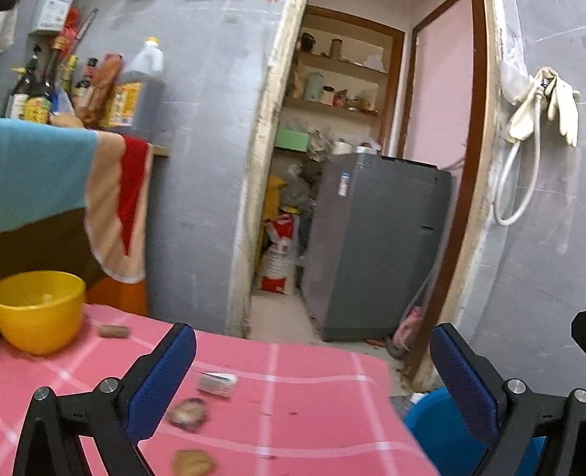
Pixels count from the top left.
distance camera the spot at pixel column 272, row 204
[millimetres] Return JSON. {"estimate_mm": 1608}
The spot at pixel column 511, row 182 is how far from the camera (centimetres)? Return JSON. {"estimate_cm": 69.9}
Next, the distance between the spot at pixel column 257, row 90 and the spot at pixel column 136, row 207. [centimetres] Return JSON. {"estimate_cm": 39.2}
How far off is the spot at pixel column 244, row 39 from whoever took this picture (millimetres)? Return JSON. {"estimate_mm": 571}
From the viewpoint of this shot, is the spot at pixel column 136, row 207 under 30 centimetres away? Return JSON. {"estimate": false}
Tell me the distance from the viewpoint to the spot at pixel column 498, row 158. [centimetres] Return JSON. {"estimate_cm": 69.1}
